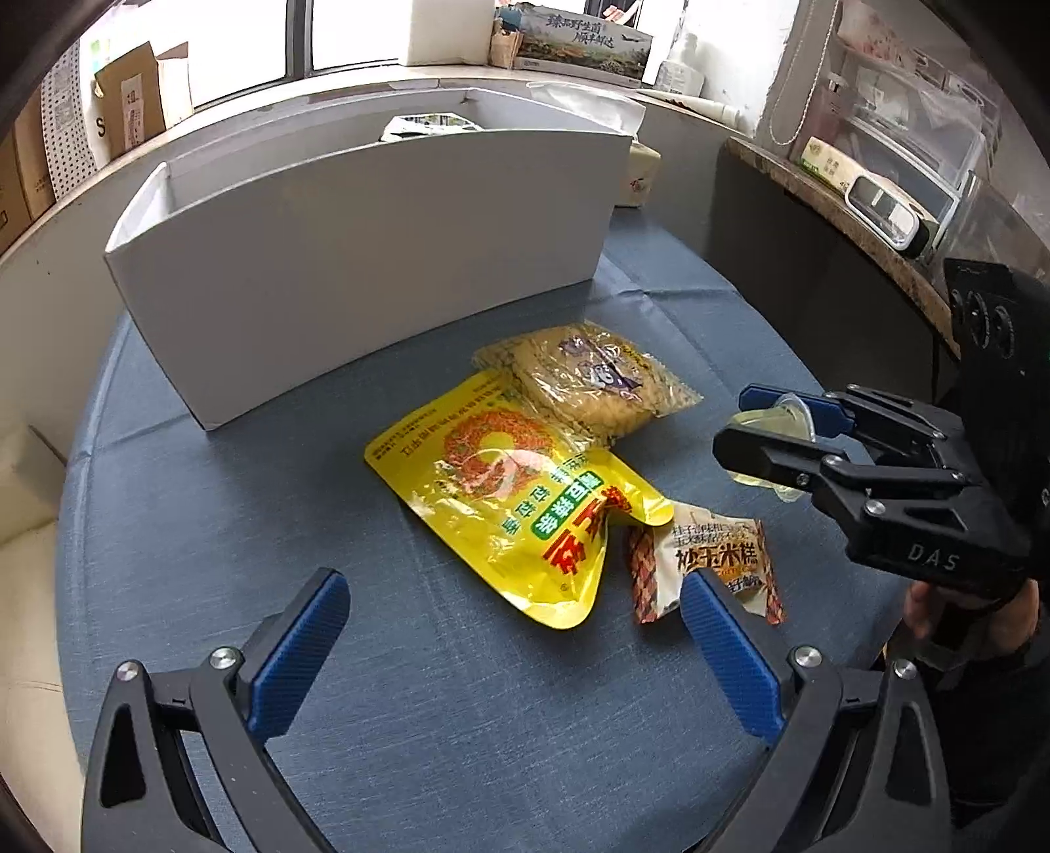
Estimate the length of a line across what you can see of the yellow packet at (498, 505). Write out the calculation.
Actual size ≈ 6.7 cm
Opposite edges: (457, 553), (562, 434)
Size in pixels = √((562 − 457)² + (553 − 434)²) = 159 px
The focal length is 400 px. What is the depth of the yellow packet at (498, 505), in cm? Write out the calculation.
Distance = focal length × actual size ÷ size in pixels = 400 × 6.7 ÷ 159 = 16.9 cm
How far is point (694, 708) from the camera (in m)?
0.135
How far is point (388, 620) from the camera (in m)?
0.144
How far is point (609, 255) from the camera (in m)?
0.309
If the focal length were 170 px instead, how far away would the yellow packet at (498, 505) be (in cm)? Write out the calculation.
Distance = focal length × actual size ÷ size in pixels = 170 × 6.7 ÷ 159 = 7.2 cm
